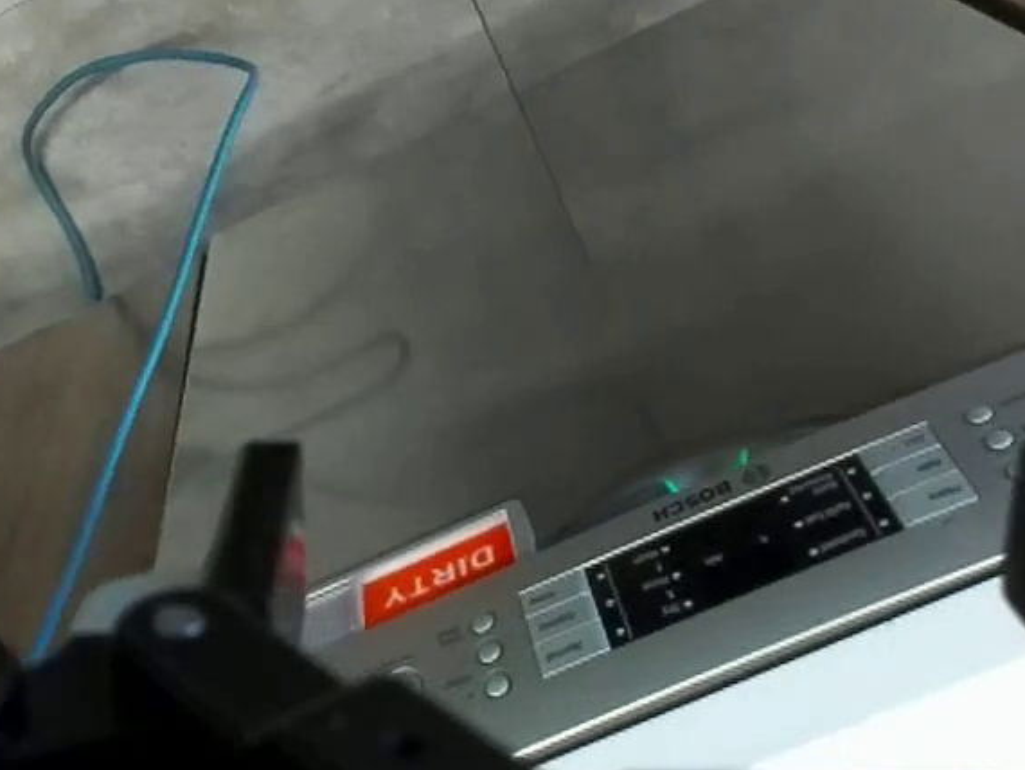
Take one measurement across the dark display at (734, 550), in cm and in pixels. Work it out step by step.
Physical size ≈ 11.8 cm
Endpoints: (597, 607), (878, 491)
Size in pixels = √((878 − 597)² + (607 − 491)²) = 304 px
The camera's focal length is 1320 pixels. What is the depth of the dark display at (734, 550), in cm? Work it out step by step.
Depth = focal length × physical size / size in pixels = 1320 × 11.8 / 304 = 51.2 cm
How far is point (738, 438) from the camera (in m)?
0.591
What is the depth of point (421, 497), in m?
0.671
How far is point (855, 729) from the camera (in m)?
0.444
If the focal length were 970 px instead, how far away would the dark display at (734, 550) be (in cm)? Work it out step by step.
Depth = focal length × physical size / size in pixels = 970 × 11.8 / 304 = 37.7 cm
